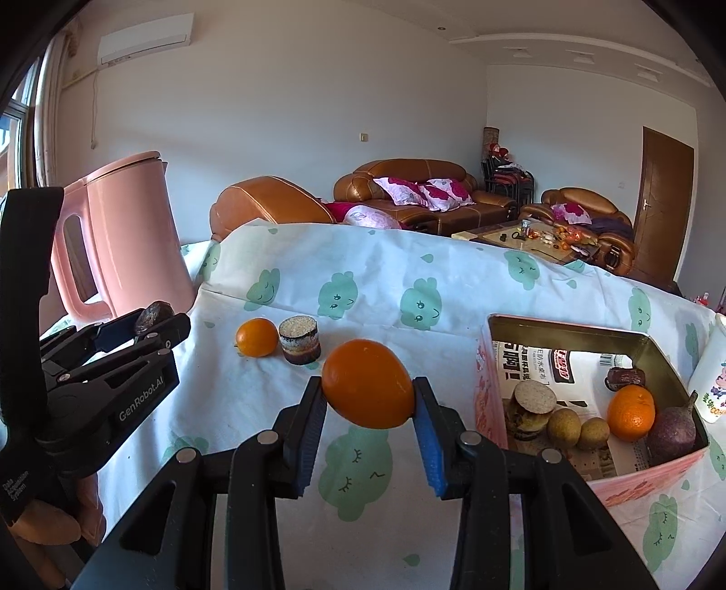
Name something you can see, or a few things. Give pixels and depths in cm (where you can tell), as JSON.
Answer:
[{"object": "dark date-like fruit", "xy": [625, 377]}, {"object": "purple passion fruit", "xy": [670, 431]}, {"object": "open rectangular pink tin box", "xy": [604, 488]}, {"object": "small orange", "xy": [257, 337], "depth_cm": 22.7}]

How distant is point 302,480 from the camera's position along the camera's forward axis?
0.219 ft

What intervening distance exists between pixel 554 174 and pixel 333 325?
4.416m

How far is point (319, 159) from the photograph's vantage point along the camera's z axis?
2282 mm

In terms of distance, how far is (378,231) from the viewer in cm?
33.4

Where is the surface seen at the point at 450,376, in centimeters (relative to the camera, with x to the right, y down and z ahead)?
(7.0, 5.2, 21.9)

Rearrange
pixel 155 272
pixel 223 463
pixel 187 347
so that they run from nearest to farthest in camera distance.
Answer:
pixel 223 463 → pixel 187 347 → pixel 155 272

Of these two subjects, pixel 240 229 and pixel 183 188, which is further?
pixel 183 188

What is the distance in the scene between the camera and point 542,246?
1.497 meters

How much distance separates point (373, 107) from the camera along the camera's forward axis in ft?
7.647

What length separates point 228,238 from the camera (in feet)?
1.163

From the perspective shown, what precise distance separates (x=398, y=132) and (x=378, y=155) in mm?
417

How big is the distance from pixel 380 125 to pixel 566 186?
2.791 meters

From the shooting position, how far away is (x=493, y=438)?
12.7 centimetres

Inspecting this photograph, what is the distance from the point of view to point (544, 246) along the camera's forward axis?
59.50 inches

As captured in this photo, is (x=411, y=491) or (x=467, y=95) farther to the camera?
(x=467, y=95)

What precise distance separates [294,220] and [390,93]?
245.0cm

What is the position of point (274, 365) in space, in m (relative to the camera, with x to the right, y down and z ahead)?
(-0.081, 0.046, 0.232)
